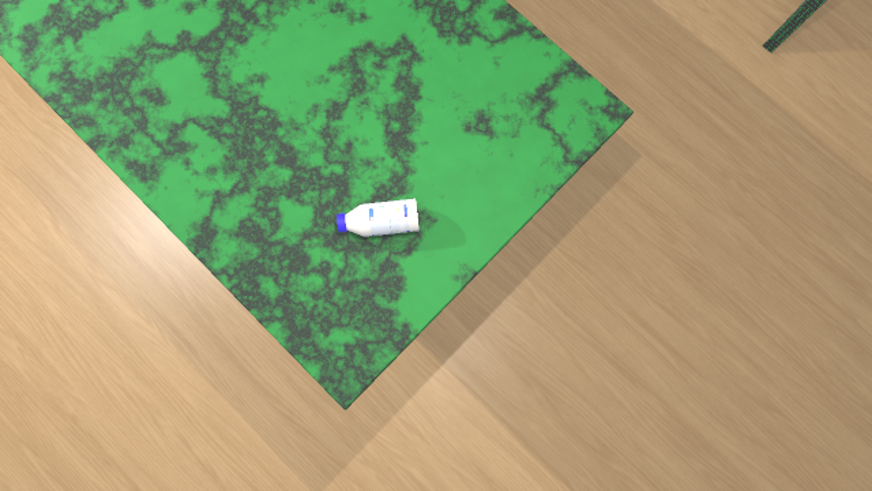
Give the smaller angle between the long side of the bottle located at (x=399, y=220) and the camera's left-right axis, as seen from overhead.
About 7°
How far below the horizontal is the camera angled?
About 78°
